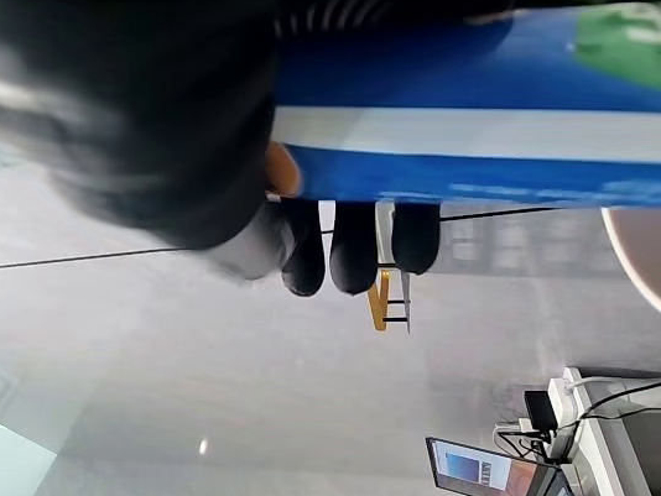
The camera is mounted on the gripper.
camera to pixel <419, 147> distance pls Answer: approx. 8.0 centimetres
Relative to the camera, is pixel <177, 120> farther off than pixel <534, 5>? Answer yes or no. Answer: no
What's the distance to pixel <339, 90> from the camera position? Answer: approx. 8.0 centimetres
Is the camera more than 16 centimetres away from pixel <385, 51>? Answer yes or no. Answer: no
